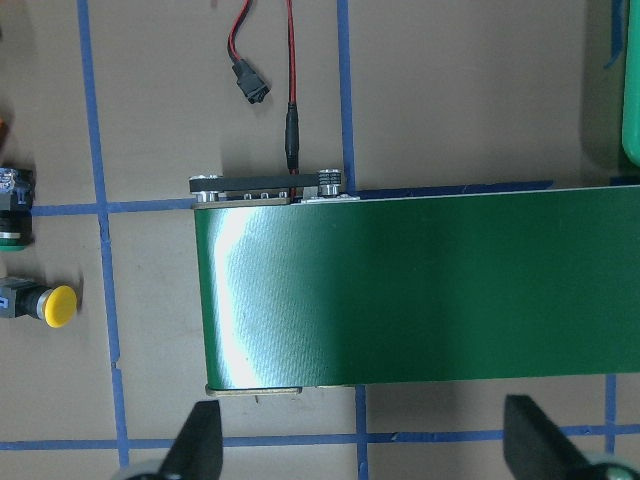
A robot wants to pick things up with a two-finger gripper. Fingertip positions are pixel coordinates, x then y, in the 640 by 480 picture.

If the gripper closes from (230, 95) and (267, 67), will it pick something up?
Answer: Yes

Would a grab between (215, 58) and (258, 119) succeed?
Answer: No

